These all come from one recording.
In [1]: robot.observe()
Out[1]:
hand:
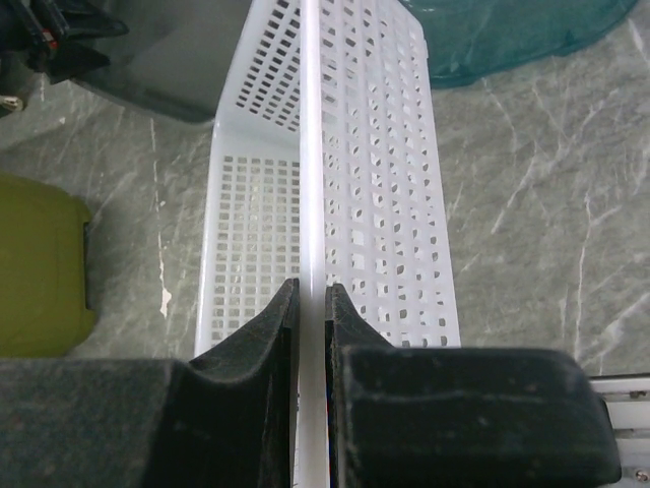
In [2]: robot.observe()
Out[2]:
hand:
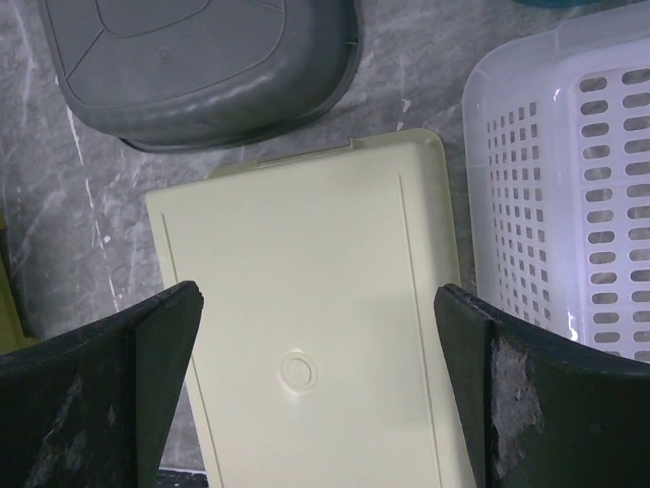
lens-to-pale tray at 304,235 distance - 9.6 inches
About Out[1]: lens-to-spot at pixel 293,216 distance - 14.2 inches
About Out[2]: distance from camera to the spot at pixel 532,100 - 7.0 inches
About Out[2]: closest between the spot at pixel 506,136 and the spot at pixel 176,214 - the spot at pixel 506,136
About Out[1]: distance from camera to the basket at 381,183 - 8.0 inches
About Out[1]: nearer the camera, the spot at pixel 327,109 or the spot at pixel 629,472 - the spot at pixel 327,109
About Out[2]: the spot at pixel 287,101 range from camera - 11.1 inches
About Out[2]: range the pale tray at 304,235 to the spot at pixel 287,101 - 4.1 inches
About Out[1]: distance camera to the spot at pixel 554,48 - 15.0 inches
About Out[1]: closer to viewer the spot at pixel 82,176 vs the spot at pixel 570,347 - the spot at pixel 570,347
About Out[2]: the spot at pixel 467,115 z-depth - 10.9 inches
